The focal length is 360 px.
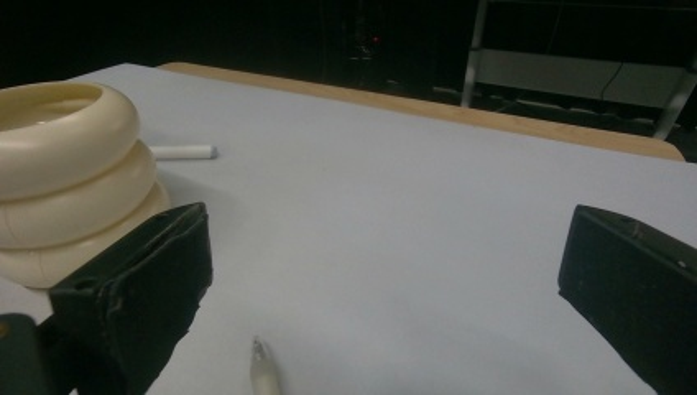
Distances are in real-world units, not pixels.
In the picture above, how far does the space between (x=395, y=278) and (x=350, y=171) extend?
126 millimetres

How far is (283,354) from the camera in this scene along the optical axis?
0.587ft

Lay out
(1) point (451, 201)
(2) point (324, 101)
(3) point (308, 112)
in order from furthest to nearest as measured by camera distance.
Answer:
(2) point (324, 101) > (3) point (308, 112) > (1) point (451, 201)

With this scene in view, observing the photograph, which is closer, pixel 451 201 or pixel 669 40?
pixel 451 201

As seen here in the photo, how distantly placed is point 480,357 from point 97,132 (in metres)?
0.228

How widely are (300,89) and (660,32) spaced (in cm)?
150.2

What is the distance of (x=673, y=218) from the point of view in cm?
25.6

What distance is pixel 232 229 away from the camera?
0.258m

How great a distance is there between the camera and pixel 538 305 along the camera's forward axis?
20.0 cm

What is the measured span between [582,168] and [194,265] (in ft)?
1.107

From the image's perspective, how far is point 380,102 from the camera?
1.639 feet

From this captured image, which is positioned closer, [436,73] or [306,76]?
[306,76]

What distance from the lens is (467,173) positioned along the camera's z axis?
310 millimetres

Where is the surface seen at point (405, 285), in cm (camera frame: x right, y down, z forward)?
(3.4, 5.3, 21.3)

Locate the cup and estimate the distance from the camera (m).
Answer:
(64, 180), 0.181 m

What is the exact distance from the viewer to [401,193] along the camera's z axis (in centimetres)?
28.8

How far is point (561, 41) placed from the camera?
1445 mm

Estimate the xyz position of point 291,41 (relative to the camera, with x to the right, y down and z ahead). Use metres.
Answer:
(-0.237, -0.655, 1.507)
